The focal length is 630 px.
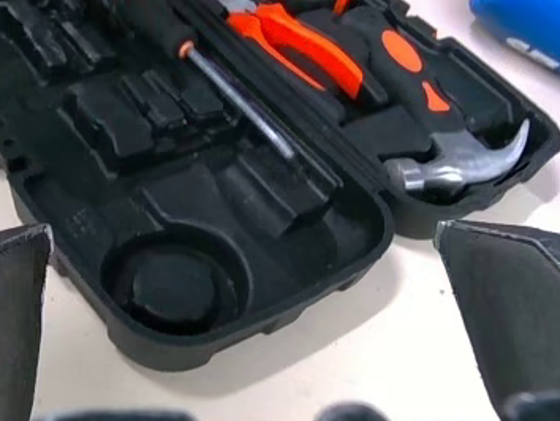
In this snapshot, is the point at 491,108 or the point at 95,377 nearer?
the point at 95,377

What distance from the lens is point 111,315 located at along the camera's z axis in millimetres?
208

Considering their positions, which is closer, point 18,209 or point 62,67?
point 18,209

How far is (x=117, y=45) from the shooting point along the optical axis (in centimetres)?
32.6

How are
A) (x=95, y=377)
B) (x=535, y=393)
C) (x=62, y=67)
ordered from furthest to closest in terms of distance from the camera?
(x=62, y=67) → (x=95, y=377) → (x=535, y=393)

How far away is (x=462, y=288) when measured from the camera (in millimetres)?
100

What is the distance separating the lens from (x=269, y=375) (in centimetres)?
23.6

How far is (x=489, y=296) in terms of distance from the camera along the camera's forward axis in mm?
91

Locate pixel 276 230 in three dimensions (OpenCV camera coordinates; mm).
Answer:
(-2, 8, 269)

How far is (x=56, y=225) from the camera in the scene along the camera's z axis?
0.229 metres

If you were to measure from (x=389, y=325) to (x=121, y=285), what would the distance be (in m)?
0.114

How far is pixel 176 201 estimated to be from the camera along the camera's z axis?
253 mm

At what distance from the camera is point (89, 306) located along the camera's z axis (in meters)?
0.233

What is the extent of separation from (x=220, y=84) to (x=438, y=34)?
216mm

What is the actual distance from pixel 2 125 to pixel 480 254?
8.80 inches

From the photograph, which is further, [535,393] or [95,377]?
[95,377]

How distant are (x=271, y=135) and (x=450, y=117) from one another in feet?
0.340

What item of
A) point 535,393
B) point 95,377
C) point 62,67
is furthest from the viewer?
point 62,67

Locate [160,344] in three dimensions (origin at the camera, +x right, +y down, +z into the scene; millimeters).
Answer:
(-40, 44, 205)

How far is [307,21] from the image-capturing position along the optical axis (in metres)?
0.375

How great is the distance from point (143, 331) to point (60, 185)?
79 millimetres

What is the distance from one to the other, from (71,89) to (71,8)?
7.1 cm

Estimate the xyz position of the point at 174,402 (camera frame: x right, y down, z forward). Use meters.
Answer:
(-0.037, 0.068, 0.218)
